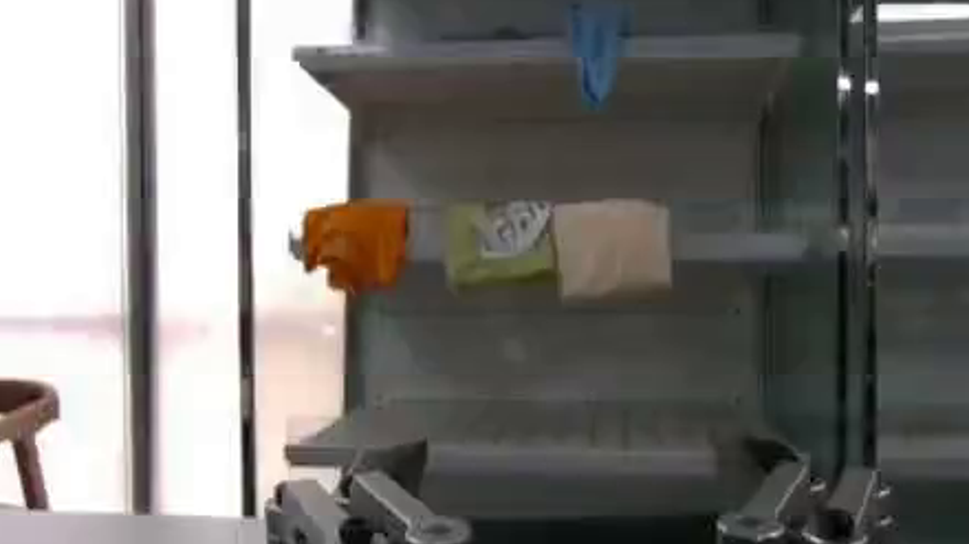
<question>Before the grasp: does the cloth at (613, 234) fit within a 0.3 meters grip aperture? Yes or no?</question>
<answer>yes</answer>
